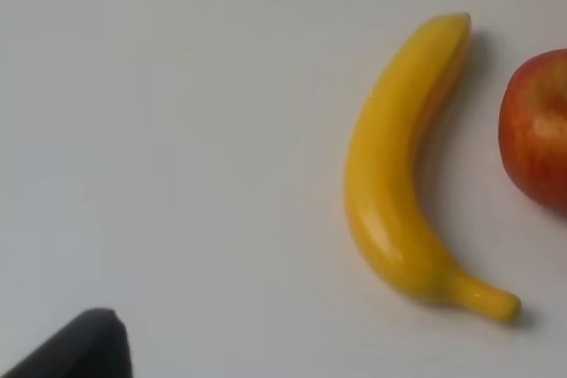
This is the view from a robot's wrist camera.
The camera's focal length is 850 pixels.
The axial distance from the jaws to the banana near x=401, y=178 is 28 cm.
